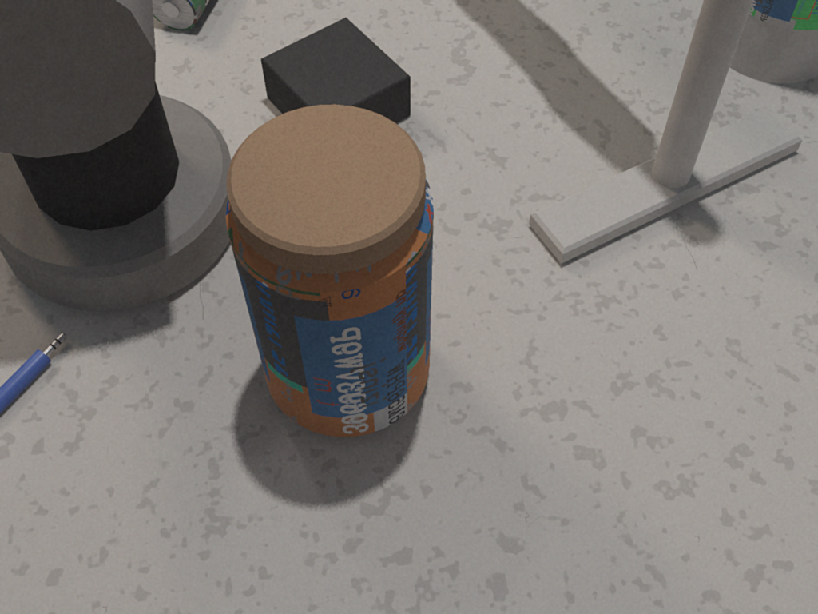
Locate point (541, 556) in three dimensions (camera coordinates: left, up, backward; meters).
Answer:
(-0.057, -0.106, -0.411)

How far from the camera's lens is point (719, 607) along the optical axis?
15.71 inches

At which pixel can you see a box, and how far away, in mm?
[337,73], 532 mm

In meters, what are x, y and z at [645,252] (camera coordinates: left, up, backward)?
(-0.123, 0.029, -0.502)

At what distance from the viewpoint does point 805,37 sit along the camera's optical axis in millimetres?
542

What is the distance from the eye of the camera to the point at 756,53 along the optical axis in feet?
1.837

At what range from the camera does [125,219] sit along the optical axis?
0.465 metres

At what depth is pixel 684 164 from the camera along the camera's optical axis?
19.48 inches

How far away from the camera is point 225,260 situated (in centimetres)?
50.0

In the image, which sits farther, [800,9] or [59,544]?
[800,9]

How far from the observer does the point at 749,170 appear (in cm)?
52.7

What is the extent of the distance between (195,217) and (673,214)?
251 mm

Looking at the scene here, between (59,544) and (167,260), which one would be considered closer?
(59,544)

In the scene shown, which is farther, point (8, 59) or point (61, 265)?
point (61, 265)

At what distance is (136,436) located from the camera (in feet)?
1.456

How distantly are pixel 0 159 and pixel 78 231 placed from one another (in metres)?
0.068

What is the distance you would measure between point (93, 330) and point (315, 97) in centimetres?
17.0

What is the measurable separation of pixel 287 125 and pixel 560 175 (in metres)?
0.215
